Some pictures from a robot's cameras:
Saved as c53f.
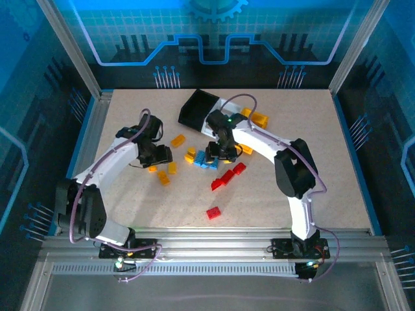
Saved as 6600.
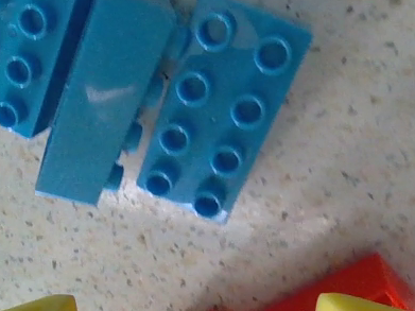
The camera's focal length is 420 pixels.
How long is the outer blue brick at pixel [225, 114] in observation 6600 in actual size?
About 0.061 m
